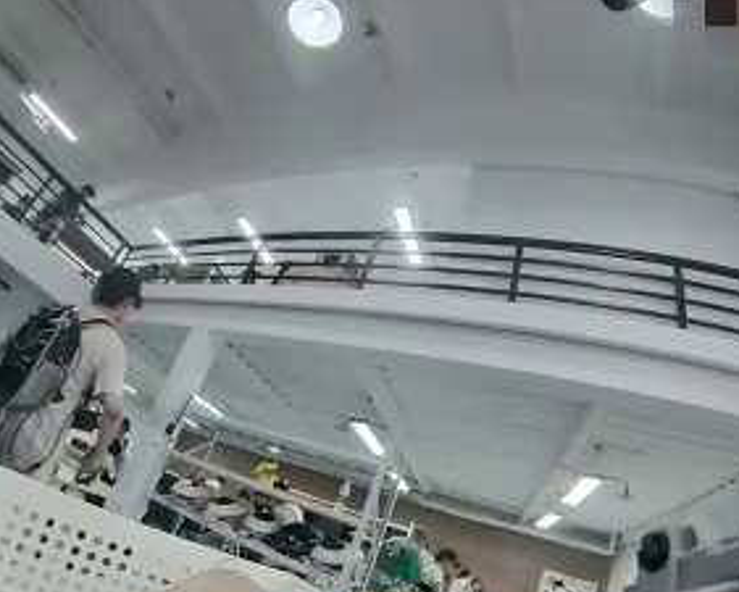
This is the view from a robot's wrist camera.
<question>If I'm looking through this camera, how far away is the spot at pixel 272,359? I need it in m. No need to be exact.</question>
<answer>4.6 meters.</answer>
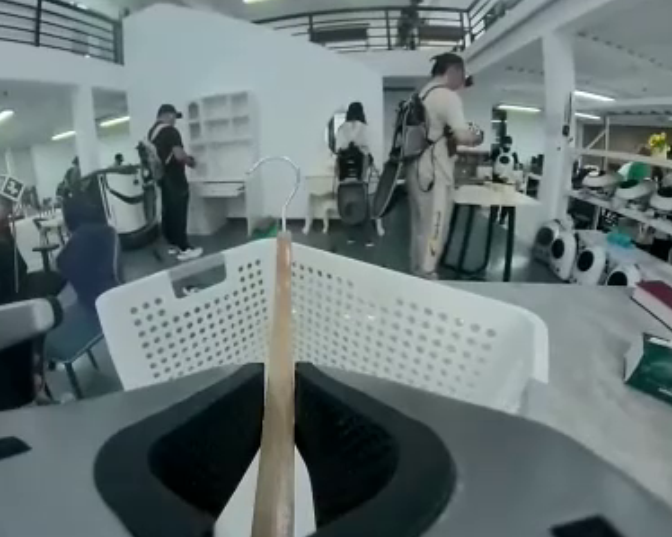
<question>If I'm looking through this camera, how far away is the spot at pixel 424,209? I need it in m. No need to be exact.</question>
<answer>1.8 meters.</answer>
